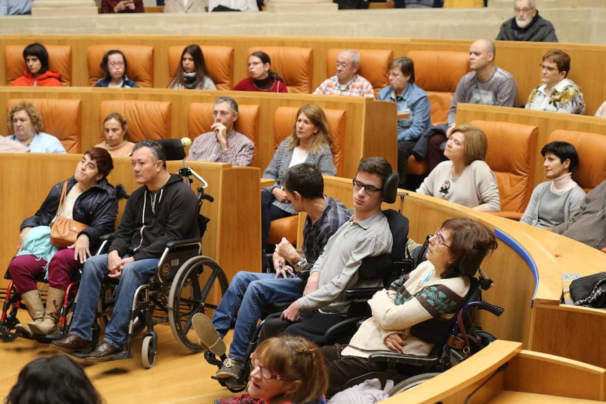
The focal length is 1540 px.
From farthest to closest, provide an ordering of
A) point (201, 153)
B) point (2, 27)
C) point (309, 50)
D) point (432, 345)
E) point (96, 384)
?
point (2, 27), point (309, 50), point (201, 153), point (96, 384), point (432, 345)

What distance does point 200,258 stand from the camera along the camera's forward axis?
710 centimetres

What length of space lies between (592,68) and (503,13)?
2564 mm

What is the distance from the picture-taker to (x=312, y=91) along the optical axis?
12.0 metres

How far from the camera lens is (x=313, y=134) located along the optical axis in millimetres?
9011

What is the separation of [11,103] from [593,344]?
6410 millimetres

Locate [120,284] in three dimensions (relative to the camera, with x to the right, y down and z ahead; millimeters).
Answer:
(-841, 379, 7078)

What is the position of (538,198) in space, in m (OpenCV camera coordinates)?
(1.20, -0.02, 7.86)

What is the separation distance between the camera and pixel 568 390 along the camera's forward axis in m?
3.94

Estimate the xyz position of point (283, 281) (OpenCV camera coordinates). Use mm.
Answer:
(-78, 324, 6293)

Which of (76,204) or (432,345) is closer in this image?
(432,345)

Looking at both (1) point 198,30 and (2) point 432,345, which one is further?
(1) point 198,30

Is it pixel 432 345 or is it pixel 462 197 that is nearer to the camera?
pixel 432 345

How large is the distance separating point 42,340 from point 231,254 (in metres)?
1.22

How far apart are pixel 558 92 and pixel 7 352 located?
4116mm

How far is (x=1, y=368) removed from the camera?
23.0 feet

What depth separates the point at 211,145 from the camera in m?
9.52

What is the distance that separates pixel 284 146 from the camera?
9.16 metres

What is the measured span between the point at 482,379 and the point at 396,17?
9714 millimetres

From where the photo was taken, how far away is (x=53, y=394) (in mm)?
3244

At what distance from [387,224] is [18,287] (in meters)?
2.49

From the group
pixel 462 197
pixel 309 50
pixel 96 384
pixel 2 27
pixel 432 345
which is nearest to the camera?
pixel 432 345

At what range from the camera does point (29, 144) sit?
968 cm
